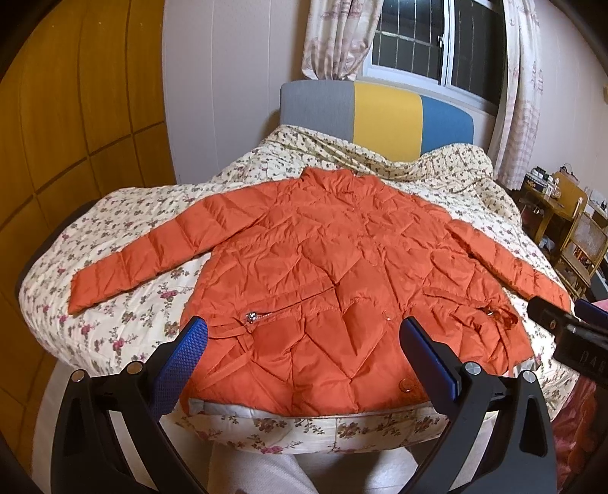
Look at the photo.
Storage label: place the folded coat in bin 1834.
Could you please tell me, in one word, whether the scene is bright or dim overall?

Bright

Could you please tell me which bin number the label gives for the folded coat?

Bin 1834

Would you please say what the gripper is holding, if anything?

The gripper isn't holding anything; its jaws are open and empty.

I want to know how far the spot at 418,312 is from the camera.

28.7 cm

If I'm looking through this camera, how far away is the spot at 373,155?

101.3 cm

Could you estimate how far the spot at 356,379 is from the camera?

21.7 cm

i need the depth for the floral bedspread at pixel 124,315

28.1 cm

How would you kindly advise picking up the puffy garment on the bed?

Pinch a fabric fold gently, avoiding the zippers.

